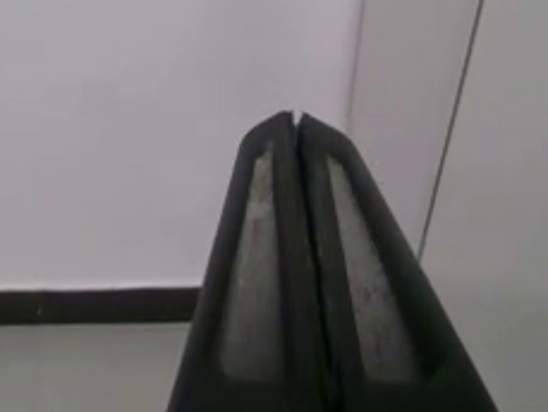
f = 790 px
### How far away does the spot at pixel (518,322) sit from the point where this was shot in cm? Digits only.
65.2

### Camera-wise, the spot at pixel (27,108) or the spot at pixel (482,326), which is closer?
spot at pixel (482,326)

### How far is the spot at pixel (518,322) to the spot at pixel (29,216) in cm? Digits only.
51.1

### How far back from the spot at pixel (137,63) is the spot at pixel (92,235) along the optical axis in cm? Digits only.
14.9

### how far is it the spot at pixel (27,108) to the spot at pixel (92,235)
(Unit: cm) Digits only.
18.3

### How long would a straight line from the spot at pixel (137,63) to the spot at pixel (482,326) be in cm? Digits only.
38.4

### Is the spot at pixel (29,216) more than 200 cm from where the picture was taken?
no

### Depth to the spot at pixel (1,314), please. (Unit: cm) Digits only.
93.6

